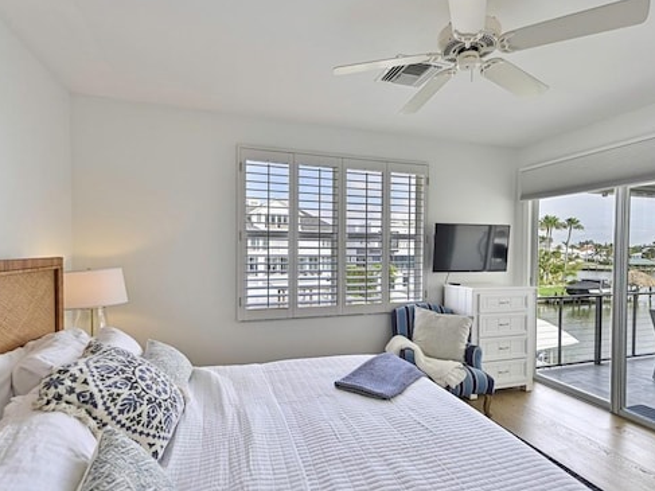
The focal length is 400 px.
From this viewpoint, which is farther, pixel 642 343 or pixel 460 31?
pixel 642 343

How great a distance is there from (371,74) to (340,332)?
2.23 metres

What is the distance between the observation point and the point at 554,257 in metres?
4.02

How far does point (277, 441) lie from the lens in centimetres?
161

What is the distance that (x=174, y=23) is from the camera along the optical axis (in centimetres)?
207

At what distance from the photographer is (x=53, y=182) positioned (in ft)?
9.08

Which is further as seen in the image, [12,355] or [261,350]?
[261,350]

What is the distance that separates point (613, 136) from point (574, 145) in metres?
0.38

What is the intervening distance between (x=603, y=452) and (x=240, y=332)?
2.86 metres

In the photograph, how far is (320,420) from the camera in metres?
1.79

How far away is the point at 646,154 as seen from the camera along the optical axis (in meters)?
2.98

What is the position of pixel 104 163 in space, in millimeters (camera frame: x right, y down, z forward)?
(-1681, -615, 3167)

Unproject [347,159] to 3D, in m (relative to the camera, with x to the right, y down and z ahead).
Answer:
(0.20, -0.79, 3.73)

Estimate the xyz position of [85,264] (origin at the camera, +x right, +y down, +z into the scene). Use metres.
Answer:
(-1.81, 0.15, 3.11)

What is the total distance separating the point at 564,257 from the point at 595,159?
102 centimetres

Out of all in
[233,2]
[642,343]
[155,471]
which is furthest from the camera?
[642,343]

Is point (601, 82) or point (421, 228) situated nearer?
point (601, 82)

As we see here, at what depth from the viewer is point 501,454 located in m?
1.48

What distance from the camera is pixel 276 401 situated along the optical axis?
202cm

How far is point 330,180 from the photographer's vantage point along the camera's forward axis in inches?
145

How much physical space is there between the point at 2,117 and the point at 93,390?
153 cm

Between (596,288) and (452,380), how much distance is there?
177 cm

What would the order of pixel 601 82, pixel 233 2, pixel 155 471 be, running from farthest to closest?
pixel 601 82
pixel 233 2
pixel 155 471
